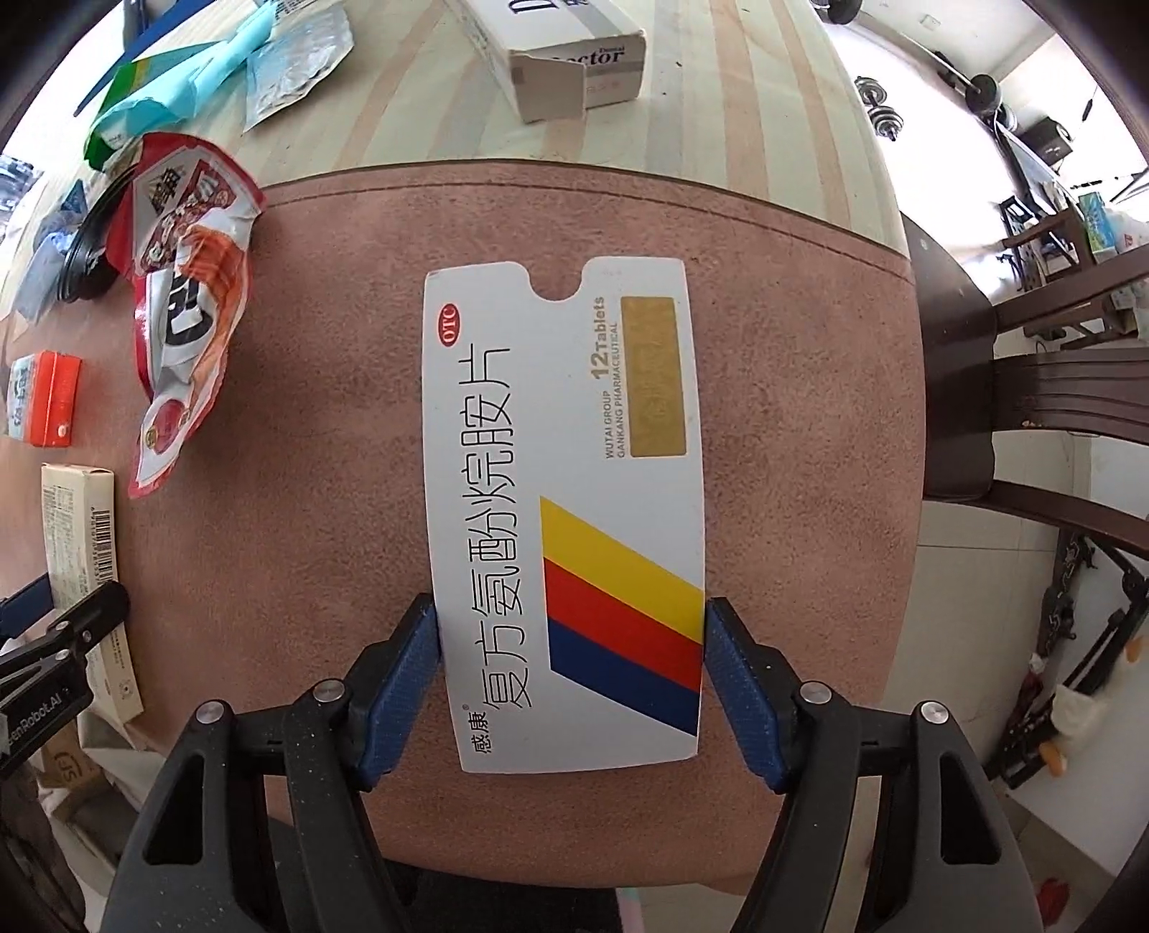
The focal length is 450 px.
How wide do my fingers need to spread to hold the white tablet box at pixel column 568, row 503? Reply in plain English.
The white tablet box at pixel column 568, row 503 measures 6.6 centimeters across.
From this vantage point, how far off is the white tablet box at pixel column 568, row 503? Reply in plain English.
Looking through the camera, the white tablet box at pixel column 568, row 503 is about 9.6 centimeters away.
